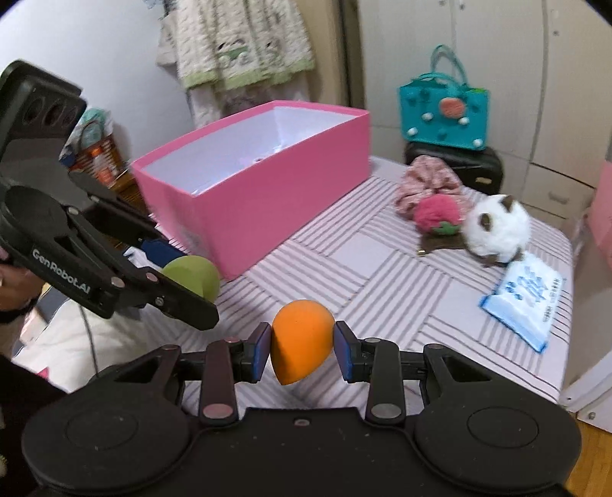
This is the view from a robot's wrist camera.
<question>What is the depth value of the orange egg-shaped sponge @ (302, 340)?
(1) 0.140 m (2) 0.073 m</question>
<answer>1</answer>
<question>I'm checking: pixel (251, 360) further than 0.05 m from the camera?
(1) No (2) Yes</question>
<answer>2</answer>
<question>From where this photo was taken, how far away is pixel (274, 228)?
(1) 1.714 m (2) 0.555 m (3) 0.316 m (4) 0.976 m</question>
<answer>3</answer>
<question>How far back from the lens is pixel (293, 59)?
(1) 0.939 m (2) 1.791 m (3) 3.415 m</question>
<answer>1</answer>
